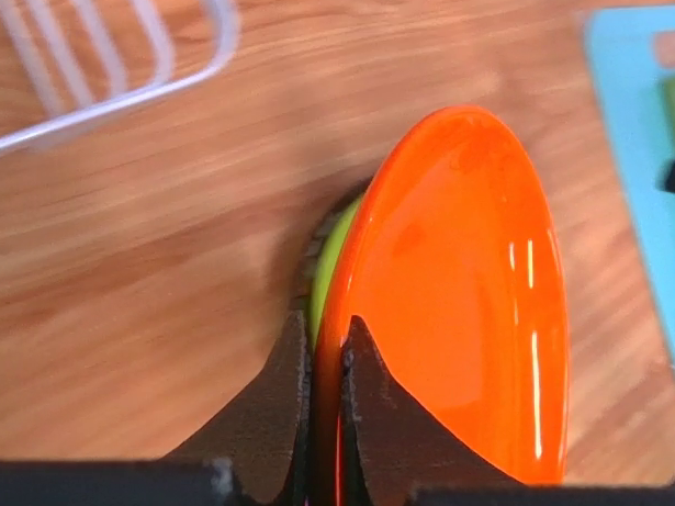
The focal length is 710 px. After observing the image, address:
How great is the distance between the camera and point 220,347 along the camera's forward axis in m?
0.315

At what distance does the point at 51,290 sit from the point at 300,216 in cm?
12.1

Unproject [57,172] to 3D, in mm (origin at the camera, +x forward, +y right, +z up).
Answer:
(286, -113, 32)

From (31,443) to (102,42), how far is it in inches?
6.58

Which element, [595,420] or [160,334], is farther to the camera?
[595,420]

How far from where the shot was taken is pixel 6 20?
11.11 inches

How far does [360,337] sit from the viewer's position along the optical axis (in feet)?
0.413

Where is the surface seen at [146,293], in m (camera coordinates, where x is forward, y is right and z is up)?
(0.300, -0.081, -0.017)

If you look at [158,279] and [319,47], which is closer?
[158,279]

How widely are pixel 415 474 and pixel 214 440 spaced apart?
25 mm

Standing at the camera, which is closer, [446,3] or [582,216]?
[446,3]

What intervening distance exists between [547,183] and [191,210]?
0.244 meters

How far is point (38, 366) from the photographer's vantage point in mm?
272

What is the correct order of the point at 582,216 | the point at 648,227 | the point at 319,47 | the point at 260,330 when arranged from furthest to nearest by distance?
the point at 648,227 → the point at 582,216 → the point at 319,47 → the point at 260,330

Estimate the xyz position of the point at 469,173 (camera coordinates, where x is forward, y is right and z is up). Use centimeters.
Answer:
(19.8, 3.6, 2.2)

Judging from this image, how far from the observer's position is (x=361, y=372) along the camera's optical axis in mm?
109

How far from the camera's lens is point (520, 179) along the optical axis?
21.0cm

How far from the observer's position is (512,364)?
0.223 metres

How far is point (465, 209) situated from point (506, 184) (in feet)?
0.053

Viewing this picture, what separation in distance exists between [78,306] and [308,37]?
0.588 ft

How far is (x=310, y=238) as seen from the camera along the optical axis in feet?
1.145

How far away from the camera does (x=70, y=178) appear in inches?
11.36

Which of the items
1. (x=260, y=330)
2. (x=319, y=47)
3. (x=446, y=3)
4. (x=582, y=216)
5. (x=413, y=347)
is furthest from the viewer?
(x=582, y=216)
